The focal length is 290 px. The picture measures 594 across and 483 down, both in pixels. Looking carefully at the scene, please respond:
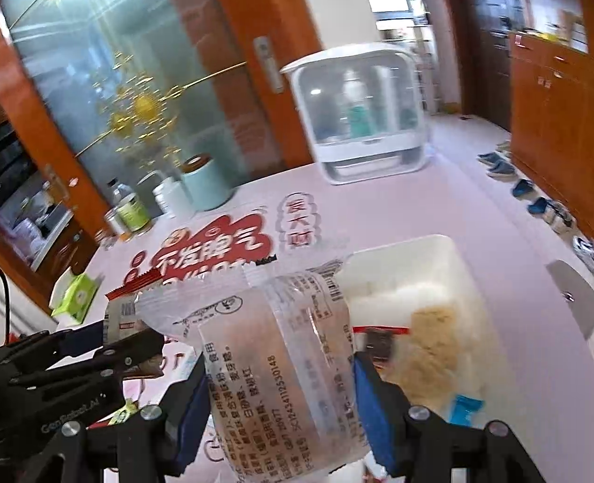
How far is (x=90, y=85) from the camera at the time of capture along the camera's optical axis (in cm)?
57.6

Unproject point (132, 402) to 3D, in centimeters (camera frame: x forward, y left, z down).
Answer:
(36.8, 27.8, 26.3)

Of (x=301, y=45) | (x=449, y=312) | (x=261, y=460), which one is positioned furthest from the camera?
(x=301, y=45)

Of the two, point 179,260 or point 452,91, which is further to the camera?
point 452,91

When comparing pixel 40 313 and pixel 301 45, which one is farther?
pixel 40 313

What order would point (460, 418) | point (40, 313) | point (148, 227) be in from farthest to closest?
point (40, 313) → point (148, 227) → point (460, 418)

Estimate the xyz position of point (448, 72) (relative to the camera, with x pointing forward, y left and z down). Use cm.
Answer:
(240.9, -163.6, -189.2)

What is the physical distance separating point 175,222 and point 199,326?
74.3 centimetres

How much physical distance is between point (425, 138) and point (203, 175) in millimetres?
537

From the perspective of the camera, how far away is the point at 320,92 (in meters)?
0.54

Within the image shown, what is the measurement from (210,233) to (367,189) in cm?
37.9

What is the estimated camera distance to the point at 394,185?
0.60 meters

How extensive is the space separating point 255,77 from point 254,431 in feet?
2.47

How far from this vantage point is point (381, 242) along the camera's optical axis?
48.8 centimetres

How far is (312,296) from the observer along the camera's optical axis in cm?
11.8

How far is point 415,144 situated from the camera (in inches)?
22.24

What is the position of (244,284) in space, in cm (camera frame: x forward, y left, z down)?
(12.5, 2.3, 1.9)

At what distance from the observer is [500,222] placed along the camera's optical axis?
44.0 cm

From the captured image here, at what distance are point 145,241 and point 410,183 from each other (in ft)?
2.35

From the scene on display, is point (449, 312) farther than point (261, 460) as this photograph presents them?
Yes

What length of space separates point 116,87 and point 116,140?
171 millimetres

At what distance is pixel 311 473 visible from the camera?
90 mm

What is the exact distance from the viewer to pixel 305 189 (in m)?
0.69
